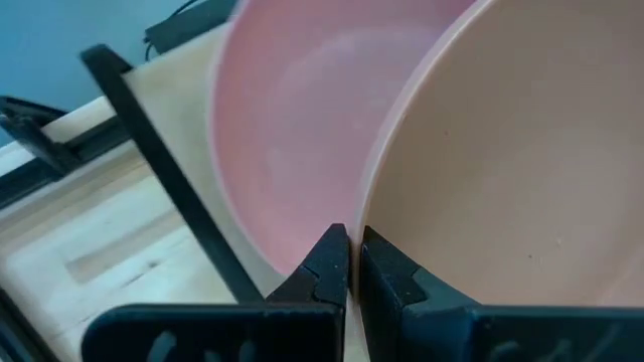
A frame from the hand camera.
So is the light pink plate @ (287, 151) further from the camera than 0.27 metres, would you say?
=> No.
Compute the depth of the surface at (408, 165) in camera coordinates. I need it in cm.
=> 10.6 centimetres.
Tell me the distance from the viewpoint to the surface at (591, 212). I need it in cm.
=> 14.0 centimetres.
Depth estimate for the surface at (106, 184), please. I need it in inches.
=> 11.8 inches.
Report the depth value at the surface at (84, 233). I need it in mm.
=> 299 millimetres.
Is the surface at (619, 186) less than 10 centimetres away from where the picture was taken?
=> No.
